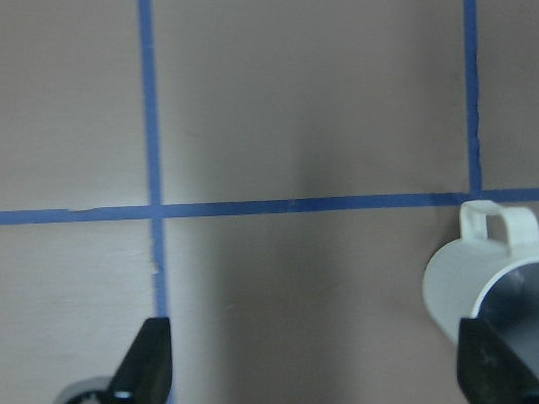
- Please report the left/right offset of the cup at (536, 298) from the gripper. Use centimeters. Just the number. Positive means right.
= 17.4
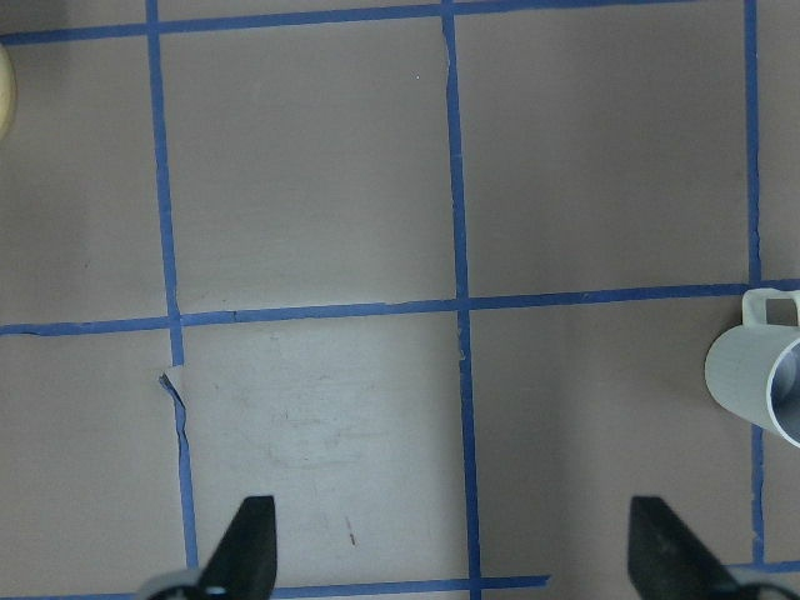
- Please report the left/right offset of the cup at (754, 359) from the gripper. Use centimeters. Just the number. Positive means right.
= 23.4
